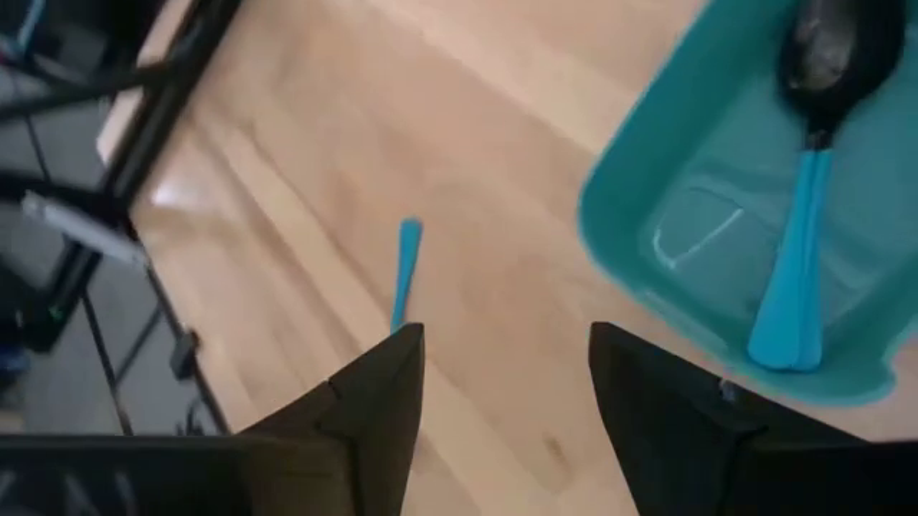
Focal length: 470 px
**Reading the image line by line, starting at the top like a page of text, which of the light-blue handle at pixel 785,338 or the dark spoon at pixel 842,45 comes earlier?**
The dark spoon.

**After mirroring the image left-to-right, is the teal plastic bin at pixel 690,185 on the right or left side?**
Left.

